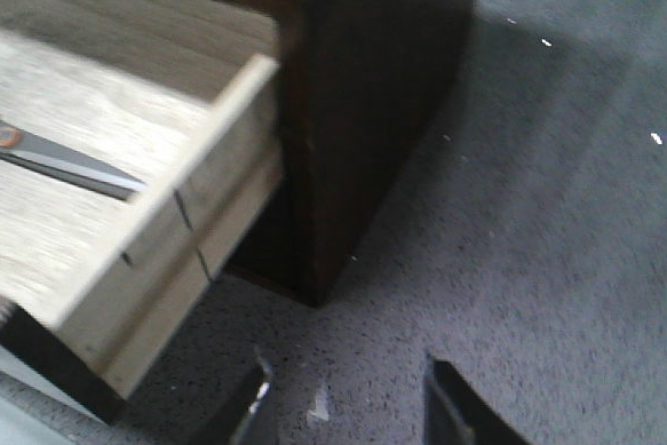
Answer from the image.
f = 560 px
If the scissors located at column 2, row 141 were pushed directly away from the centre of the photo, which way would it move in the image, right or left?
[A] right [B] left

[B] left

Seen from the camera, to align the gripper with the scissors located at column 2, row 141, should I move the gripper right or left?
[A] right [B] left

[B] left

